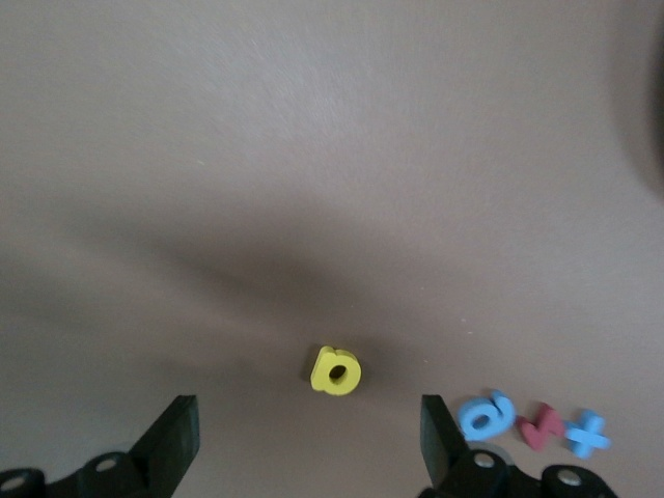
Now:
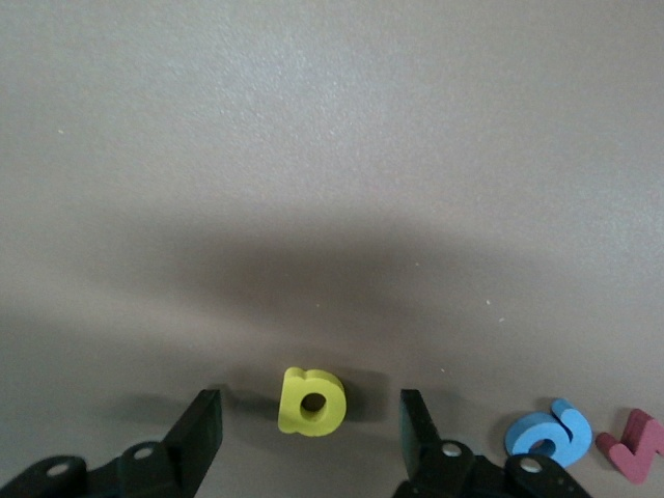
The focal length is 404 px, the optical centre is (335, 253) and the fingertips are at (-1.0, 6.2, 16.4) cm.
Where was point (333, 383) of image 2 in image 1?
[354, 360]
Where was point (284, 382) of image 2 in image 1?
[319, 355]
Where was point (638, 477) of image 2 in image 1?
[538, 447]
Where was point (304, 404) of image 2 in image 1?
[331, 372]
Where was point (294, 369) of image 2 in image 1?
[327, 347]
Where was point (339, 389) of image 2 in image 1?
[358, 364]
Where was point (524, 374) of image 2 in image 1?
[476, 369]
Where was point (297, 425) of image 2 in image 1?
[324, 386]
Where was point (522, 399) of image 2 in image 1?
[472, 387]
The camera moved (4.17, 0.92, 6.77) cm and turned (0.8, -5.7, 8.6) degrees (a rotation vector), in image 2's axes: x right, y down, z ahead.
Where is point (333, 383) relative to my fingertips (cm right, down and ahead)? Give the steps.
Same point in image 1: (354, 360)
Lens distortion: small
Corrected for the turn = (354, 360) rotated by (-0.8, 5.7, -8.6) degrees = (411, 360)
Parallax in x = 411 - 333 = 78 px
Pixels from centre = 411 - 335 = 76 px
Depth = (focal length * move right - pixels from centre * move ahead) / parallax = (404 * 4.17 - 76 * 6.77) / 78 = (1684.68 - 514.52) / 78 = 1170.16 / 78 = 15.0 cm
Right of the camera = (x - centre x) * depth / focal length = (333 - 335) * 15.0 / 404 = -0.1 cm
Down from the camera = (y - centre y) * depth / focal length = (383 - 253) * 15.0 / 404 = 4.8 cm
From the fingertips = (right, down, depth) - fingertips = (-0.1, 4.8, 15.0) - (-1.0, 6.2, 16.4) = (0.9, -1.4, -1.4) cm
Between the fingers? maybe
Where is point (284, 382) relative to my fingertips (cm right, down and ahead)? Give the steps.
Same point in image 1: (319, 355)
Lens distortion: small
Corrected for the turn = (319, 355) rotated by (-0.8, 5.7, -8.6) degrees = (375, 360)
Parallax in x = 375 - 284 = 91 px
Pixels from centre = 375 - 335 = 40 px
Depth = (focal length * move right - pixels from centre * move ahead) / parallax = (404 * 4.17 - 40 * 6.77) / 91 = (1684.68 - 270.8) / 91 = 1413.88 / 91 = 15.5 cm
Right of the camera = (x - centre x) * depth / focal length = (284 - 335) * 15.5 / 404 = -2.0 cm
Down from the camera = (y - centre y) * depth / focal length = (382 - 253) * 15.5 / 404 = 4.9 cm
From the fingertips = (right, down, depth) - fingertips = (-2.0, 4.9, 15.5) - (-1.0, 6.2, 16.4) = (-1.0, -1.3, -0.9) cm
Between the fingers? maybe
